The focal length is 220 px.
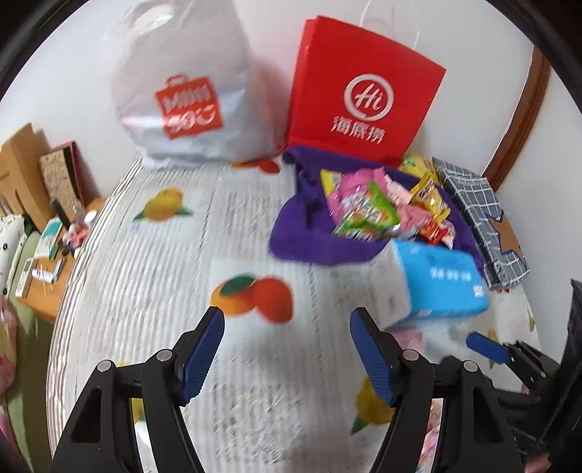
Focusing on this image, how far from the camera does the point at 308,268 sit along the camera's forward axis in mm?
250

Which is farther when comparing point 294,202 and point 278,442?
point 294,202

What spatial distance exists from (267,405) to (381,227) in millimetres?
206

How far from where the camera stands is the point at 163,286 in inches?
8.05

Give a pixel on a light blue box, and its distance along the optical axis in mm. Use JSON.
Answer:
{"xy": [437, 287], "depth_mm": 191}

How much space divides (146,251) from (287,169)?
0.844ft

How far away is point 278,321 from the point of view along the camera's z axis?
0.21m

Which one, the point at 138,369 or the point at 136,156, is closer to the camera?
the point at 138,369

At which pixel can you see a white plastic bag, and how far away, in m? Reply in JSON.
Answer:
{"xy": [182, 91], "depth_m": 0.215}

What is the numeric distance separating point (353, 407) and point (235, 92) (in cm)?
38.1

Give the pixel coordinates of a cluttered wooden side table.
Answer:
(42,287)

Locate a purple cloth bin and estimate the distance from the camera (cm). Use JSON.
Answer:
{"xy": [309, 233], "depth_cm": 23.2}

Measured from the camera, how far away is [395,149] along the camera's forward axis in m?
0.35

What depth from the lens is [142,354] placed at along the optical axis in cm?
15.9

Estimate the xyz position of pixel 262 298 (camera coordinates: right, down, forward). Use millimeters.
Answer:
(-24, 45, 219)

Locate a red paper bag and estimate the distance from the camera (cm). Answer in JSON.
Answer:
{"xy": [364, 91], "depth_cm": 27.0}

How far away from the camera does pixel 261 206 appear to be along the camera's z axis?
0.30m

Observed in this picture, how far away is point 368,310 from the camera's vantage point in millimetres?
230

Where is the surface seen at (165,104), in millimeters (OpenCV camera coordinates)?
(-171, -208, 228)

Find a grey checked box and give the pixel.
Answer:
(480, 215)

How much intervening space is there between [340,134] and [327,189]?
0.412ft

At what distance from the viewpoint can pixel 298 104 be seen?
297mm

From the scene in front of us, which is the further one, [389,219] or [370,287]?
[370,287]
